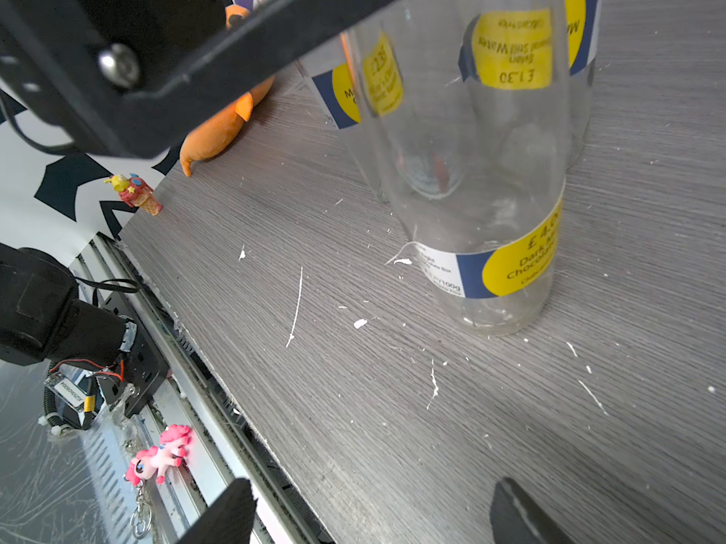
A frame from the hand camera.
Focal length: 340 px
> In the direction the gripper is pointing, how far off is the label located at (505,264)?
77 mm
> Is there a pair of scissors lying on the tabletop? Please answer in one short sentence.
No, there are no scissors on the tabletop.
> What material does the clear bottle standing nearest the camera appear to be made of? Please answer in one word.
Glass
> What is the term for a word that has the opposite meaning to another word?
An antonym
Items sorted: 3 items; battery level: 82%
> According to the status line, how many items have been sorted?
3 items
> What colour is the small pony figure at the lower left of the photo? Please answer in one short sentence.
The small pony figure is pink.
